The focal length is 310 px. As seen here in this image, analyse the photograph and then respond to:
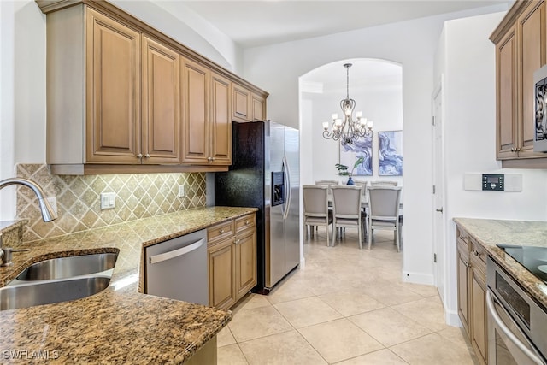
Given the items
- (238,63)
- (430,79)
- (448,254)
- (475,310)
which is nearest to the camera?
(475,310)

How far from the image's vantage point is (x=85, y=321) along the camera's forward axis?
850 mm

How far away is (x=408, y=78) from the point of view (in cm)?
341

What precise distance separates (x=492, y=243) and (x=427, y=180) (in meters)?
1.76

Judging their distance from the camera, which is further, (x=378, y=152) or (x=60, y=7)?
(x=378, y=152)

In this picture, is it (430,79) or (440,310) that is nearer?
(440,310)

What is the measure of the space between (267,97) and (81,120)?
2.57 metres

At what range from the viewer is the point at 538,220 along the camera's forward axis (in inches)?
89.5

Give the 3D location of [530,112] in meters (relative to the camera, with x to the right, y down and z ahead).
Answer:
(1.45, -0.40, 1.73)

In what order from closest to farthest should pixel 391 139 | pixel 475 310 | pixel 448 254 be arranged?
pixel 475 310 < pixel 448 254 < pixel 391 139

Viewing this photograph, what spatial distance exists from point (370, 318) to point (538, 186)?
5.39ft

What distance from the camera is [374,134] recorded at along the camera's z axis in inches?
263

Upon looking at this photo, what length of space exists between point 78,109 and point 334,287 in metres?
2.84

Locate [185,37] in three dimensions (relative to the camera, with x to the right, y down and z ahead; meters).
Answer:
(-0.92, -1.52, 3.21)

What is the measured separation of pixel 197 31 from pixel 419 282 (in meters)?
3.63

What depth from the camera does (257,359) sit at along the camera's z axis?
2086 millimetres

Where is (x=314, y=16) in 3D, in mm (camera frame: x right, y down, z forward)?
(443, -1773, 3279)

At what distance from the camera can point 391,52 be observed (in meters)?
3.50

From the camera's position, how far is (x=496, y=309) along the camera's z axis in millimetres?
1466

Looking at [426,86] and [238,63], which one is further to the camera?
[238,63]

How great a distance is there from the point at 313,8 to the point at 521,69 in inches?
78.5

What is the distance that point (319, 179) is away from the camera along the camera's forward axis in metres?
7.13

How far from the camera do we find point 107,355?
2.24 ft
